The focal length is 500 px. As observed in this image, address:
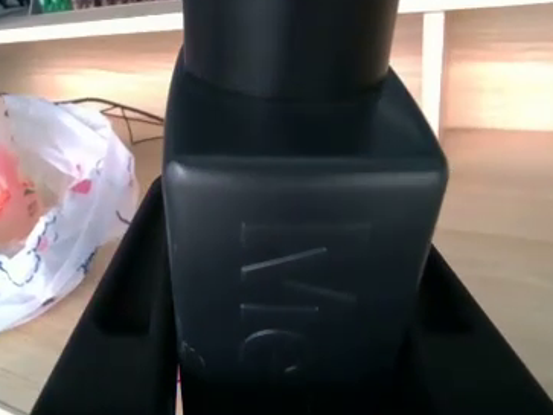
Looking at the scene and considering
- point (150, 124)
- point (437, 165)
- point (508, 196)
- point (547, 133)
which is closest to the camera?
point (437, 165)

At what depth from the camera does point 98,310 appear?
0.081 metres

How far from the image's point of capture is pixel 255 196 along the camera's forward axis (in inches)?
2.38

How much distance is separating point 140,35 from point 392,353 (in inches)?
29.52

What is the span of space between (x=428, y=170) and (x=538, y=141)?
0.564m

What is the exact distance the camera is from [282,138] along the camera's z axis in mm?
63

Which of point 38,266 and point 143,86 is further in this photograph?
point 143,86

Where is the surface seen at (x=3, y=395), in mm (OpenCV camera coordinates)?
(-197, 136, 341)

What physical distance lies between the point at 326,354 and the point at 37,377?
0.348 m

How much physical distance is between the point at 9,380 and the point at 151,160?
1.187 ft

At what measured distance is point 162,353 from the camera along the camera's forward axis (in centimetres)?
7.6

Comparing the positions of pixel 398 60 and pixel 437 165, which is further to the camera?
pixel 398 60

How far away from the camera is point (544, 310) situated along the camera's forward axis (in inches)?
14.14

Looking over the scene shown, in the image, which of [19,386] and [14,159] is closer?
[19,386]

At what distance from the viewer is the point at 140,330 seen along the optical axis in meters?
0.080

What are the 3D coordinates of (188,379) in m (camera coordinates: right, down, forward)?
(-0.014, 0.028, 0.080)

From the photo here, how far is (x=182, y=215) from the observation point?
0.203 ft

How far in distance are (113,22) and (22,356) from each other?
0.441 meters

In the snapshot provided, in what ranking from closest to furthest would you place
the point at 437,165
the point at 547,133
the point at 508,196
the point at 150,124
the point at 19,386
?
the point at 437,165
the point at 19,386
the point at 508,196
the point at 547,133
the point at 150,124

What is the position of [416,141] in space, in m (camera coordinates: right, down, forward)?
(0.018, -0.008, 0.065)

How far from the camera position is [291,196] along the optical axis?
0.061m

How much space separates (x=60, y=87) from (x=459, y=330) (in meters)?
0.922

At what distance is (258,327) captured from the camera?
2.88 inches
